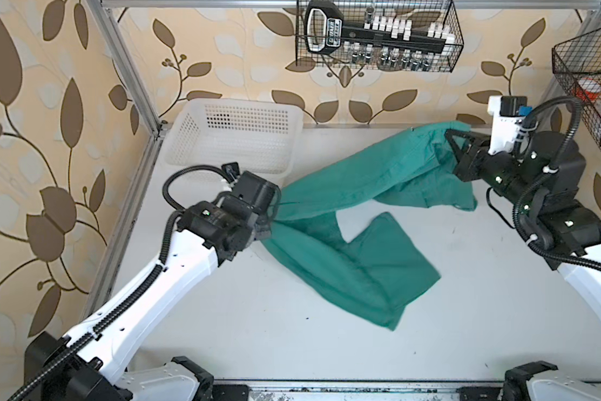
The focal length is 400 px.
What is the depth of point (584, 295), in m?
0.495
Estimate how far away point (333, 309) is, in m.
0.874
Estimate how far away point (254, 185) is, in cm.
60.0
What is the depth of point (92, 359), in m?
0.405
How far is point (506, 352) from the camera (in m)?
0.835
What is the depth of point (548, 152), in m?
0.516
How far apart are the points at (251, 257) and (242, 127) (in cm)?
41.7
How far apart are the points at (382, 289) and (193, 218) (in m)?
0.505
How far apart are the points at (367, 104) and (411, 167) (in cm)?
51.6
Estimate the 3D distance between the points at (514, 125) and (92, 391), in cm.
62.4
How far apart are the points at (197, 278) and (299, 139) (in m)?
0.631
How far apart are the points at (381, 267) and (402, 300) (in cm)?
8.8
